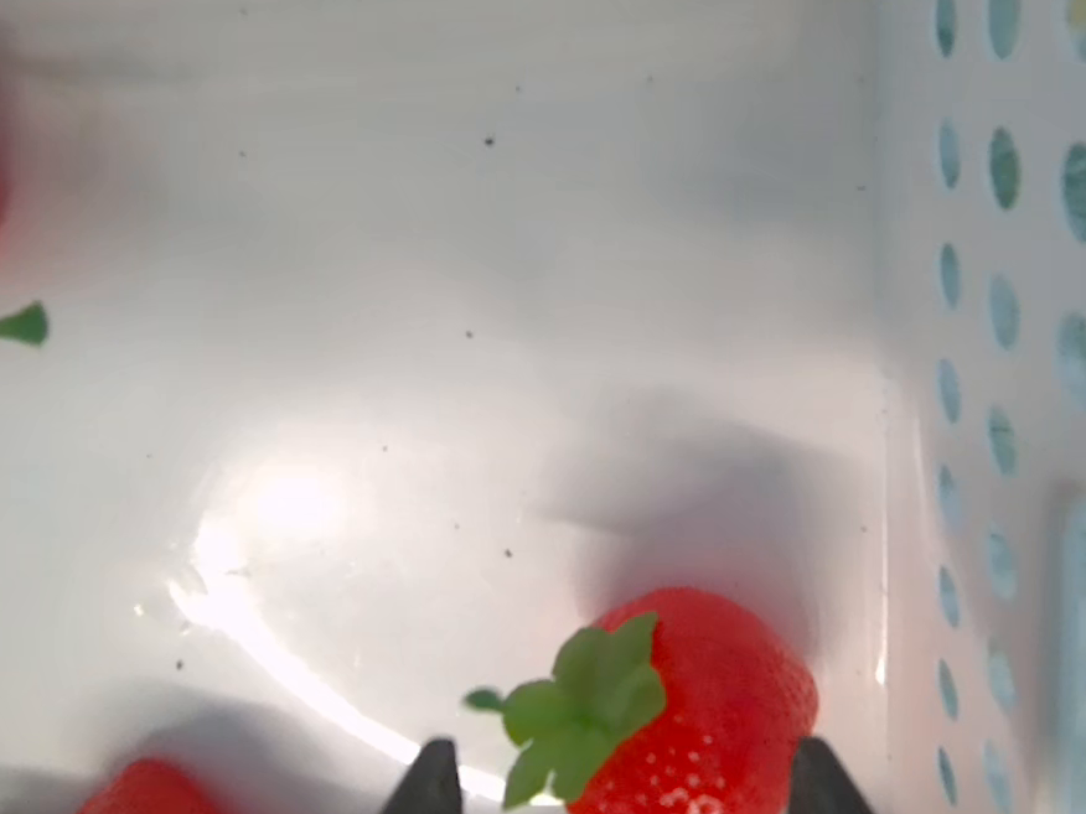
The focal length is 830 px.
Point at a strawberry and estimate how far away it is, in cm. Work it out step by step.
Pixel: (658, 735)
Endpoints: (567, 805), (803, 665)
Apparent size = √((803 − 567)² + (805 − 665)²) = 274 px
Real size ≈ 4.1 cm
Distance = focal length × real size / apparent size = 830 × 4.1 / 274 = 12.4 cm
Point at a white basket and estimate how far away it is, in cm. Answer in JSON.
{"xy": [485, 223], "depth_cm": 13.0}
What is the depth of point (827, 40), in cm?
12.2
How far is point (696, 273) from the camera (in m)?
0.130
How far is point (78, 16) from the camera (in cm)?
12.2
